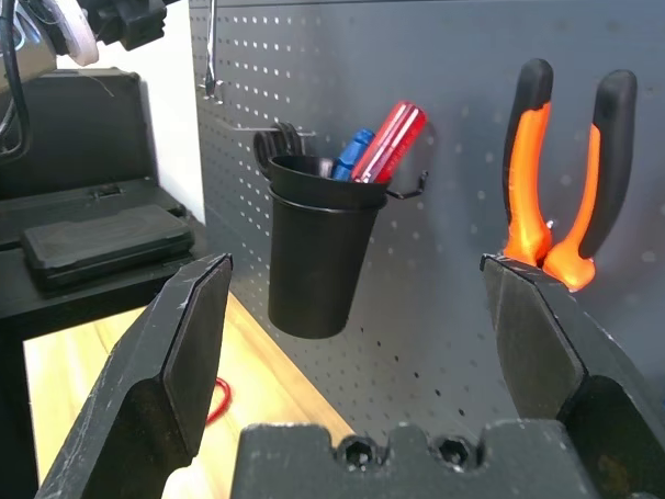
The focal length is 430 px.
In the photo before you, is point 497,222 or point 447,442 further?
point 497,222

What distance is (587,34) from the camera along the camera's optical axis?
0.213 metres

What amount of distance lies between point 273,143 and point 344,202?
174mm

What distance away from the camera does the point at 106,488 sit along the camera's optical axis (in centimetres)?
6.8

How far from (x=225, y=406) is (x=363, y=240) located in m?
0.315

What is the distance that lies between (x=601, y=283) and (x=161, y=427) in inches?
9.15

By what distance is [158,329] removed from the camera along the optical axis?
90mm

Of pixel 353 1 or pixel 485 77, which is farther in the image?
pixel 353 1

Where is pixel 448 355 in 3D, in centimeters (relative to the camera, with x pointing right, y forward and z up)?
(9.0, 33.9, -8.2)

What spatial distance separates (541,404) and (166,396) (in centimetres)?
7.4

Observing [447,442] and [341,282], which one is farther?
[341,282]

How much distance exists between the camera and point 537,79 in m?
0.188

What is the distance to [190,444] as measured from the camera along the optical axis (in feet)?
0.300

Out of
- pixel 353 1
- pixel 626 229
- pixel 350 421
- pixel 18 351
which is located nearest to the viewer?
pixel 626 229

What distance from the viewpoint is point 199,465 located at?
17.09 inches

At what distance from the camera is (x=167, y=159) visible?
51.66 inches

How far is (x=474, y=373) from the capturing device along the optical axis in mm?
321

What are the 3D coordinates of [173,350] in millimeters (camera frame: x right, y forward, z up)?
(-32, 86, -20)

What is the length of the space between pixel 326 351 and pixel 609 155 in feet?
1.227

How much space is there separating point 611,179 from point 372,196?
13.2 centimetres

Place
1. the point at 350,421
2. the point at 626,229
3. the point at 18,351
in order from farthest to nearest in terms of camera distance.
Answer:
1. the point at 18,351
2. the point at 350,421
3. the point at 626,229

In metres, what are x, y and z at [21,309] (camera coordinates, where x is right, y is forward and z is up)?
(-0.585, 0.803, -0.114)

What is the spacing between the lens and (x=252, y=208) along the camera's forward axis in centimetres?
57.2
